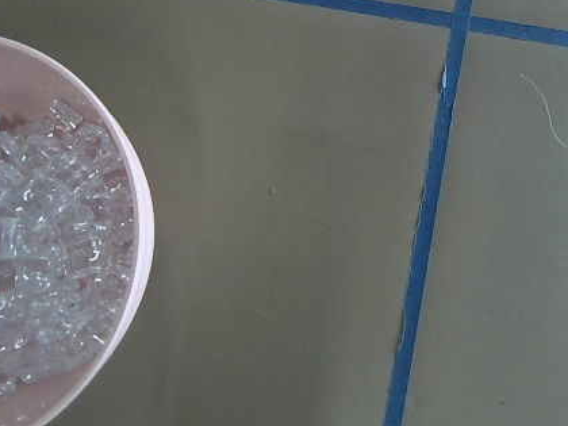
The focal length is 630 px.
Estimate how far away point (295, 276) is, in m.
0.376
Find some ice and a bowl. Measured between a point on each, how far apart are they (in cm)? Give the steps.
Ice: pixel (26, 207), depth: about 34.0 cm
Bowl: pixel (3, 72), depth: about 33.2 cm
Gap in the image plane: about 7.3 cm
Depth gap = 34.0 - 33.2 = 0.8 cm
Distance = sqrt(gap in the image plane^2 + depth gap^2) = sqrt(7.3^2 + 0.8^2) = 7.3 cm
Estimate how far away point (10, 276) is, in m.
0.338
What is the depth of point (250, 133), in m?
0.389
